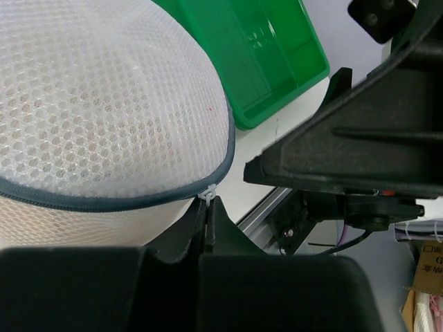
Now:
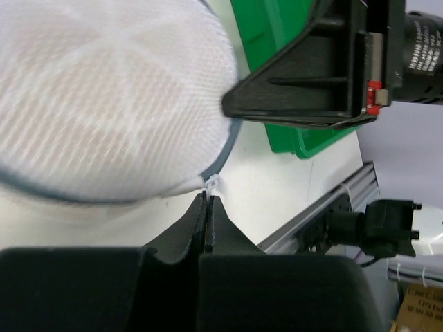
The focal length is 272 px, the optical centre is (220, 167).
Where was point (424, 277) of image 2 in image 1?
[437, 232]
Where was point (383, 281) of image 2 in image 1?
[392, 244]
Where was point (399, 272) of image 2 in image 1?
[408, 232]
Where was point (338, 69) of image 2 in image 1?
moved
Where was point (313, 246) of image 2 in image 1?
[290, 230]
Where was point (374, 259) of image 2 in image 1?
[365, 233]
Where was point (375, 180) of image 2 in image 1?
hidden
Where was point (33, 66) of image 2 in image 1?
out of view
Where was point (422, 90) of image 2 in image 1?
moved
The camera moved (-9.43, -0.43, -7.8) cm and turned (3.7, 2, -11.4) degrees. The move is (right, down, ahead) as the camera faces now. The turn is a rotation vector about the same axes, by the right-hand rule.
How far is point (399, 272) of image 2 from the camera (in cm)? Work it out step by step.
Same point in image 1: (408, 232)
Lens distortion: small
Corrected for the turn = (408, 232) rotated by (-3.7, -2, 11.4) degrees = (380, 284)
Disparity in x = 380 - 399 = -19 px
Pixels from centre = 380 - 220 = 160 px
Depth = (focal length × move right - pixels from centre × move ahead) / disparity = (272 × (-9.43) - 160 × (-7.8)) / (-19) = (-2564.96 - (-1248)) / (-19) = -1316.96 / (-19) = 69.3 cm
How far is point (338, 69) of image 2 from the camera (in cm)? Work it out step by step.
Same point in image 1: it moved, so can't triangulate
Estimated depth ≈ 17.2 cm
